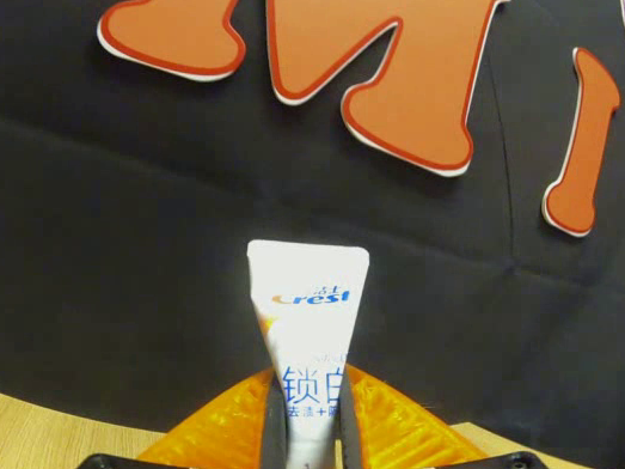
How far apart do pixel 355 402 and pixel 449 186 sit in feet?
1.00

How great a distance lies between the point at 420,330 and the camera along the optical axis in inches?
15.88

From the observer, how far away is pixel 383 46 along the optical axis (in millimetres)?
304

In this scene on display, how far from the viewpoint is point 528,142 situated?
1.320 feet

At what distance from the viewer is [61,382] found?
0.28m

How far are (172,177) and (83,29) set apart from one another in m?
0.16

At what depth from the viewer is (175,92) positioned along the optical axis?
0.26 metres

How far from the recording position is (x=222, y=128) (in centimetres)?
27.9

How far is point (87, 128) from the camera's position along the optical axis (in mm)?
241

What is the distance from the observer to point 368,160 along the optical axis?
331 mm

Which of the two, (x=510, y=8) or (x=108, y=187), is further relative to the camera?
(x=510, y=8)

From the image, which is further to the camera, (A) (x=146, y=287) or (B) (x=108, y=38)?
(A) (x=146, y=287)

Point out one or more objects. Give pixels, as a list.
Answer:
- toothpaste (308, 321)

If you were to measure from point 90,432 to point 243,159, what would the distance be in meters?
0.36

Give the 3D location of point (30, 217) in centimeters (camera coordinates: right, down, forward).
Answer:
(-21.9, -0.9, 23.9)

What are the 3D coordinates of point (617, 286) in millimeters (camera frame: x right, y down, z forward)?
(592, 136, 567)

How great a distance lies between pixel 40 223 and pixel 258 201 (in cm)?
18.0

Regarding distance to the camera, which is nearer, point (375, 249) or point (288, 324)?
point (288, 324)
